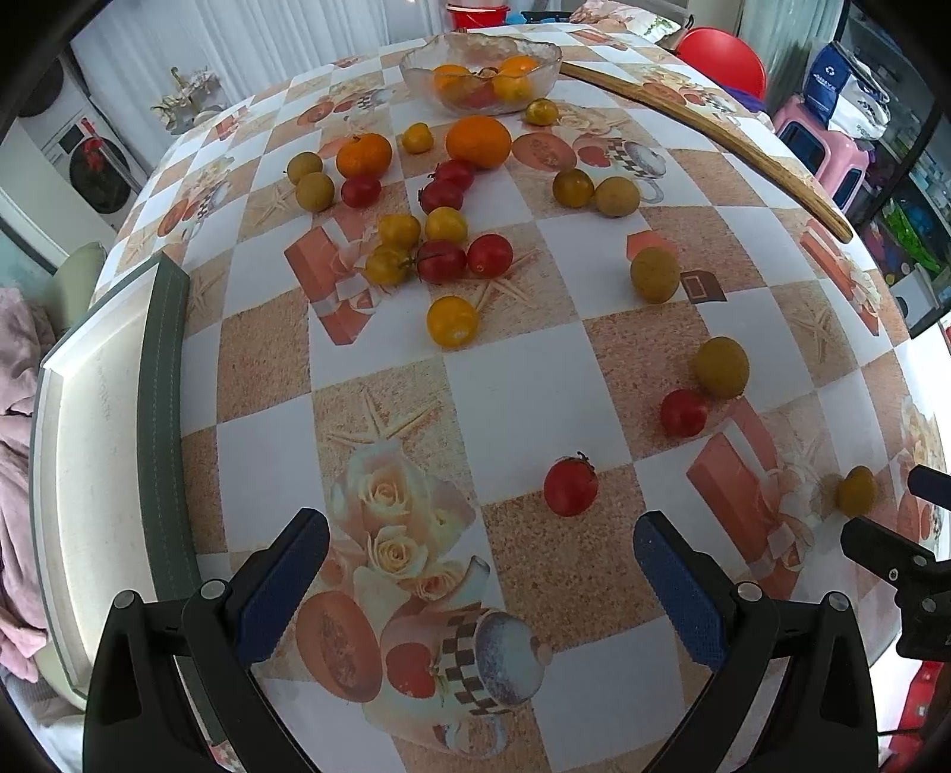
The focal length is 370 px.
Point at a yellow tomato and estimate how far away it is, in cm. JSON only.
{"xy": [450, 317], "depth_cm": 14.5}
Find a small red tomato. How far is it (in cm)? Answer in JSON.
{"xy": [569, 489], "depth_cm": 12.2}
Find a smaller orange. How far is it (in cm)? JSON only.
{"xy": [364, 154], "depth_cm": 17.7}
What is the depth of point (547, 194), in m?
0.183
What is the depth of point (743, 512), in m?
0.125
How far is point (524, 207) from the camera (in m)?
0.181
